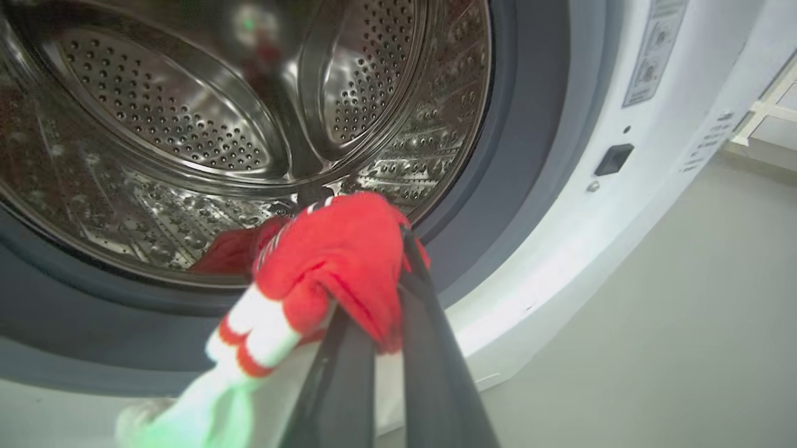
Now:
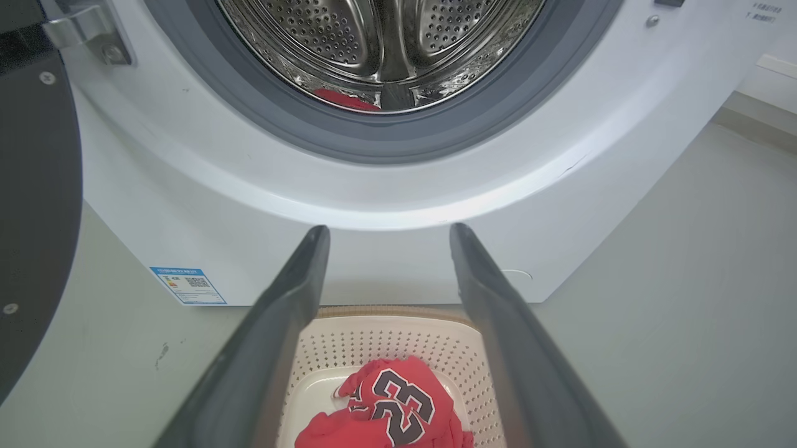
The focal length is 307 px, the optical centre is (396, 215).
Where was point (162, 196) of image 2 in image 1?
out of view
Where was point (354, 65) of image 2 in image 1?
[259, 169]
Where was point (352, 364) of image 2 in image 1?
out of view
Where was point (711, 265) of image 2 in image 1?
[633, 280]
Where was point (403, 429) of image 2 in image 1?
out of view
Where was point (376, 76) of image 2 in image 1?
[287, 175]
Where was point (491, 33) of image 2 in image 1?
[400, 117]
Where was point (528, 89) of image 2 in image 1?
[481, 266]
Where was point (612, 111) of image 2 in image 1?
[559, 255]
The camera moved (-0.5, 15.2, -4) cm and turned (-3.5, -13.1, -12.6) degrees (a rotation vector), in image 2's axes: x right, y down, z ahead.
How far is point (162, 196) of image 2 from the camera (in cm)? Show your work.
Same point in image 1: out of view, so can't triangulate
Depth ≈ 30.7 cm
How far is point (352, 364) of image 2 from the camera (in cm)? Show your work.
Same point in image 1: out of view, so can't triangulate
Depth ≈ 45.6 cm
